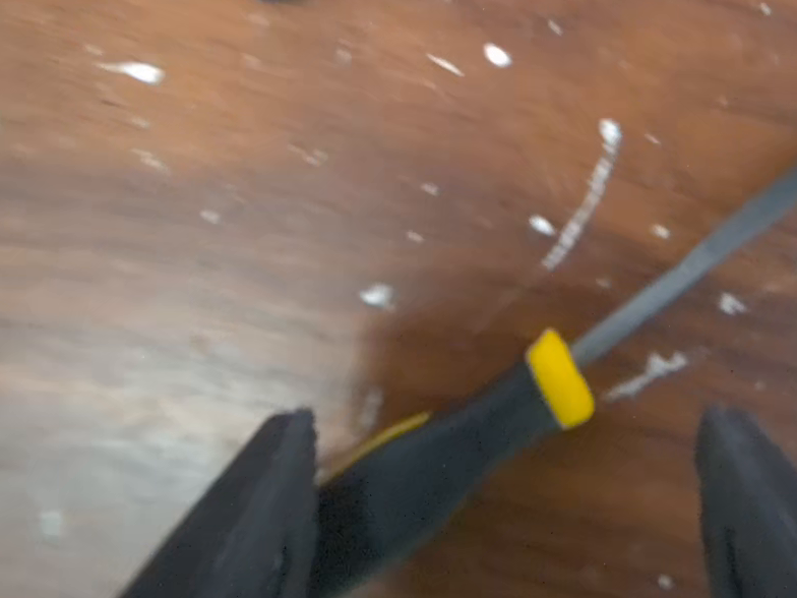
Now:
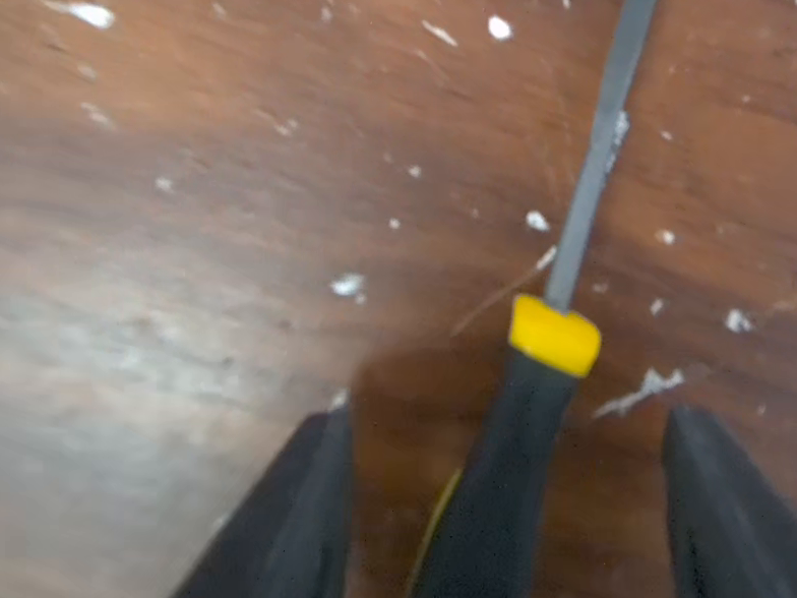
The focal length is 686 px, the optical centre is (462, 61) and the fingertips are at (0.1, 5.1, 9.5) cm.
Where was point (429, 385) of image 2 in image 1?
[451, 381]
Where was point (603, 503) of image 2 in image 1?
[619, 479]
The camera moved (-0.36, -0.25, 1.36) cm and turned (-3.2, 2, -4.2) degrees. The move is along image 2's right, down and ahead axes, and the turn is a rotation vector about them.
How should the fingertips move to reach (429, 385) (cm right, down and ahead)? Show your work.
Same point in image 1: (451, 381)
Lens distortion: small
Corrected for the turn = (451, 381) rotated by (3.2, -2, 4.2) degrees = (406, 334)
Shift in y = 334 - 385 = -51 px
Pixels from centre = 334 - 61 = 273 px
Depth = (focal length * move down - pixels from centre * move ahead) / shift = (686 * (-0.25) - 273 * 1.36) / (-51) = (-171.5 - 371.28) / (-51) = -542.78 / (-51) = 10.6 cm
Right of the camera: about -0.5 cm
Down from the camera: about 4.7 cm
Offset = (right, down, depth) - fingertips = (-0.5, 4.7, 10.6) - (0.1, 5.1, 9.5) = (-0.6, -0.4, 1.1) cm
Would the fingertips close on that exact spot? maybe
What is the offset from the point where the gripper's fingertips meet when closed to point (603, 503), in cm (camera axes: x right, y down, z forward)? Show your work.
Same point in image 1: (619, 479)
Lens distortion: small
Corrected for the turn = (619, 479) rotated by (3.2, -2, 4.2) degrees = (561, 435)
Shift in y = 435 - 503 = -68 px
Pixels from centre = 435 - 61 = 374 px
Depth = (focal length * move down - pixels from centre * move ahead) / shift = (686 * (-0.25) - 374 * 1.36) / (-68) = (-171.5 - 508.64) / (-68) = -680.14 / (-68) = 10.0 cm
Right of the camera: about 2.0 cm
Down from the camera: about 6.0 cm
Offset = (right, down, depth) - fingertips = (2.0, 6.0, 10.0) - (0.1, 5.1, 9.5) = (1.9, 0.9, 0.5) cm
Would the fingertips close on that exact spot? maybe
